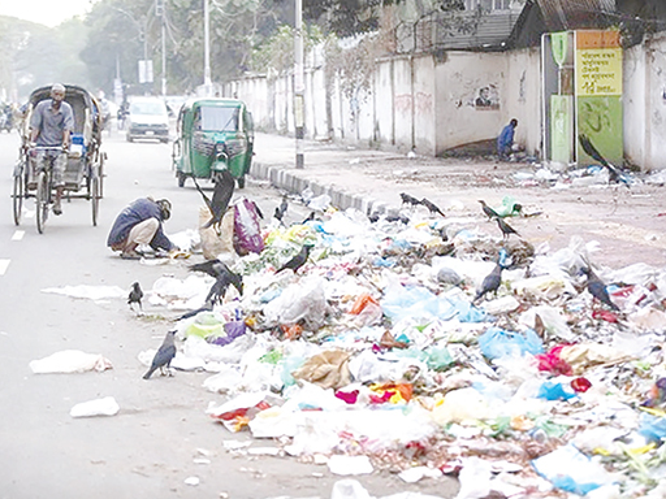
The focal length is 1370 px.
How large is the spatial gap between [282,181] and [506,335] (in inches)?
767

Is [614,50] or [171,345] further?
[614,50]

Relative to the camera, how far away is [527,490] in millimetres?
6266

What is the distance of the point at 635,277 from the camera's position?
11331 mm

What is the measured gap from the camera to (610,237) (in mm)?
14908

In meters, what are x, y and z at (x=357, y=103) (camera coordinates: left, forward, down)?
(-0.73, 41.54, -4.43)

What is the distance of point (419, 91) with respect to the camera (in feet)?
111

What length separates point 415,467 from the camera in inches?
264

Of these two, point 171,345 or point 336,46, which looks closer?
point 171,345

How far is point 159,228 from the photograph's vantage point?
607 inches

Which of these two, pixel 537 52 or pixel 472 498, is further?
pixel 537 52

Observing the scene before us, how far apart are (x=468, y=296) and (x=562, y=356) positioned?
2.59 metres

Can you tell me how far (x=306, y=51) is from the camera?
2005 inches

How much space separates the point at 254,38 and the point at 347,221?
171 ft

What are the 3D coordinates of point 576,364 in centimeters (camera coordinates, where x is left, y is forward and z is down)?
(-150, 847, 71)

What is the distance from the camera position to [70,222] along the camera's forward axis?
18.9 meters

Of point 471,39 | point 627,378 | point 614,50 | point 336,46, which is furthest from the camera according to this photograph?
point 336,46

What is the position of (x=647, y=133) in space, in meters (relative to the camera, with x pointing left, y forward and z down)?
(-5.54, 24.28, -2.05)

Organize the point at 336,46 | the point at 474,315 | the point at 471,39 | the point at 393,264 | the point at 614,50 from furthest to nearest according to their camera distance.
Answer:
the point at 336,46 > the point at 471,39 > the point at 614,50 > the point at 393,264 > the point at 474,315

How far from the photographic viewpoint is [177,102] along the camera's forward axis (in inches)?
2998

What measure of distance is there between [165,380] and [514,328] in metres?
2.50

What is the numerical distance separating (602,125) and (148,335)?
16.4 metres

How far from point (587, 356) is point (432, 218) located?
8.71m
